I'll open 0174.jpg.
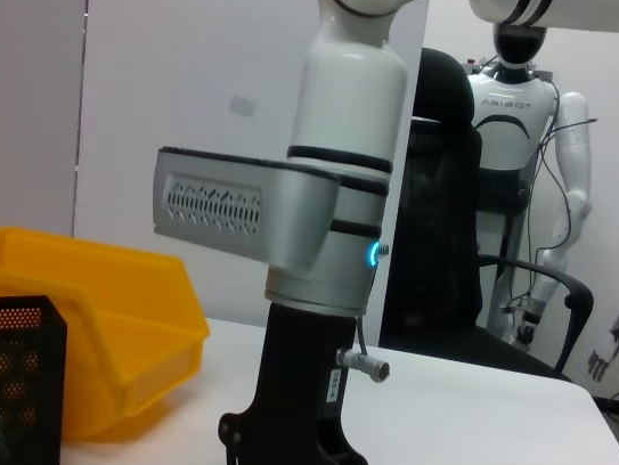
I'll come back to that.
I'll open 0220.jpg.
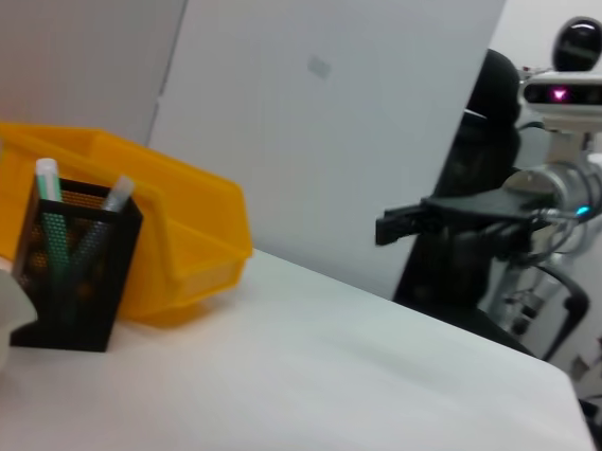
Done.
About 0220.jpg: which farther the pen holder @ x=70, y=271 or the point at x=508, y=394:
the point at x=508, y=394
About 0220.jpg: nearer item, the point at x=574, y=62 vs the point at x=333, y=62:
the point at x=333, y=62
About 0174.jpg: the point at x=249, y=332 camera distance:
0.81 meters
